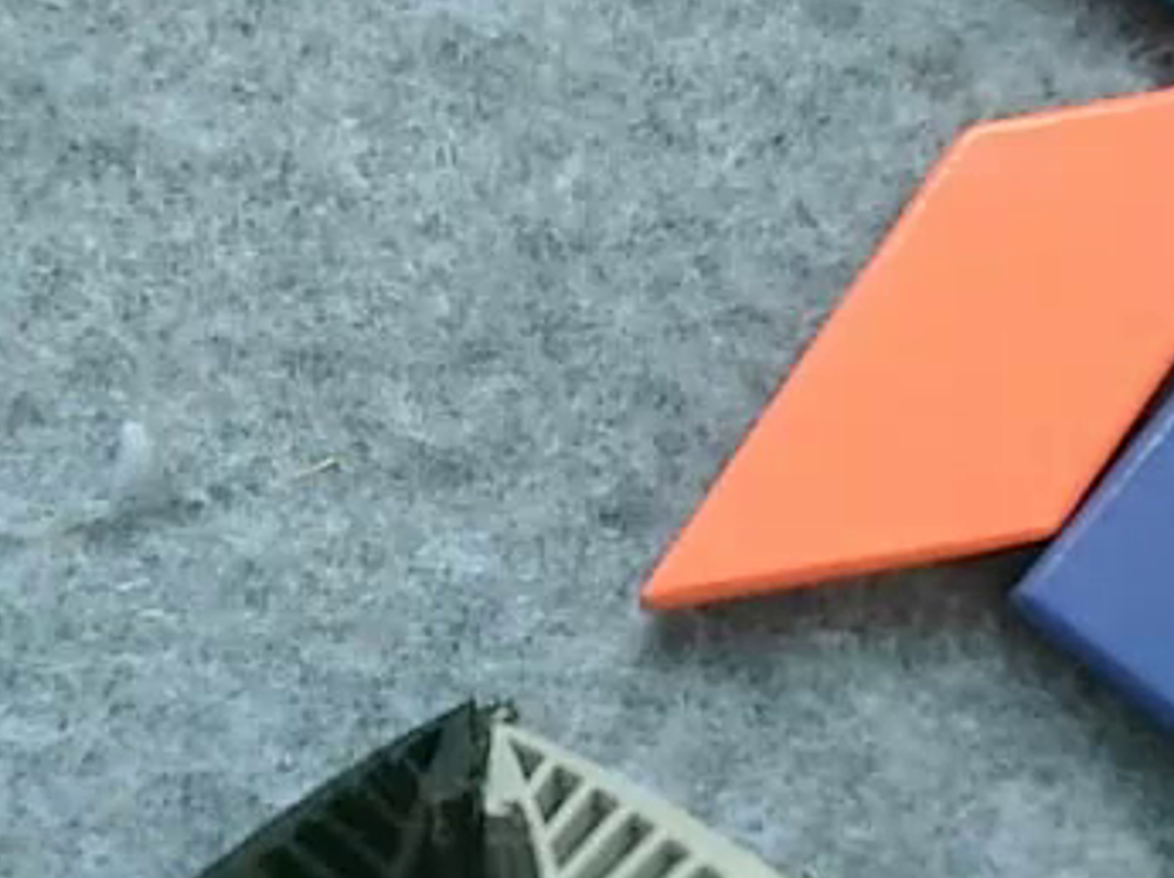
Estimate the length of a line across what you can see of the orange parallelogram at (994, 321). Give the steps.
True size ≈ 2.5 cm
Edge pixels: (882, 243), (1134, 418)
Size in the image = √((1134 − 882)² + (418 − 243)²) = 307 px
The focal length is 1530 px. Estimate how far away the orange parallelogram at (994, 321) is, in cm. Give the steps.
Distance = focal length × true size / size in the image = 1530 × 2.5 / 307 = 12.5 cm
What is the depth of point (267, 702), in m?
0.139
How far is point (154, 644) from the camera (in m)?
0.141
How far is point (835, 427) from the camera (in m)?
0.126
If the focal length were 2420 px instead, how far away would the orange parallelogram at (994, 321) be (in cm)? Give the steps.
Distance = focal length × true size / size in the image = 2420 × 2.5 / 307 = 19.7 cm
